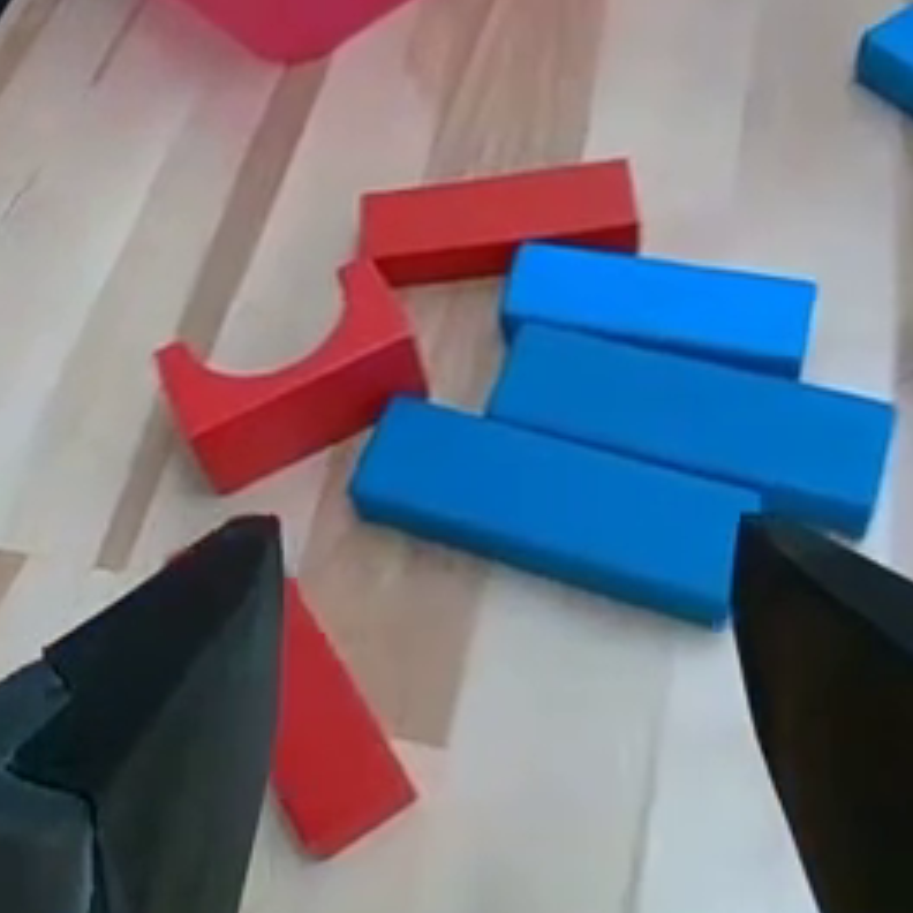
### between the red bar @ (444,233) and the thin blue block @ (783,437) which is further from camera
The red bar, it's more distant.

### How much does the thin blue block @ (783,437) measure along its longest side?
9.0 centimetres or so.

